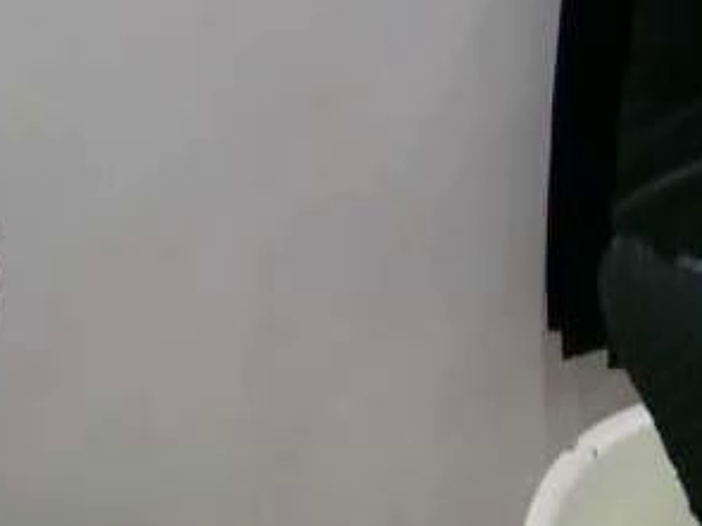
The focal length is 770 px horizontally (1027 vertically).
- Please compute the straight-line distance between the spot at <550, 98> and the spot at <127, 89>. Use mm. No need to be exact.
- 282 mm
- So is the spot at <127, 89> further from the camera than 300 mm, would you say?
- yes
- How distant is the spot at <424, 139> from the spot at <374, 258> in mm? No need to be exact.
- 72 mm
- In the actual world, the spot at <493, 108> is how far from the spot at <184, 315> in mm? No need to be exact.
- 243 mm
